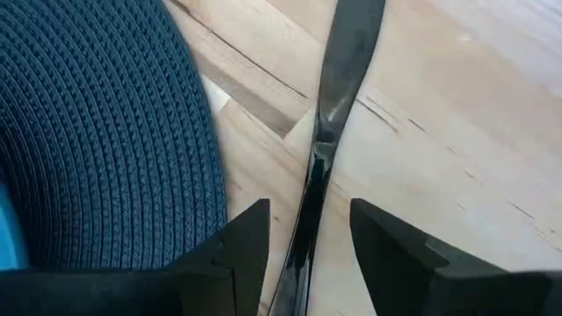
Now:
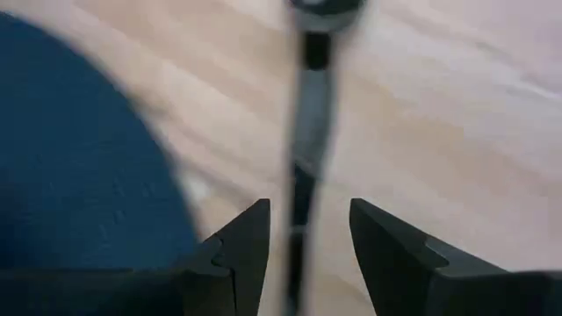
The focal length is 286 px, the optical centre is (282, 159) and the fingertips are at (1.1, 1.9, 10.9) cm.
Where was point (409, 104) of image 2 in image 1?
[465, 29]
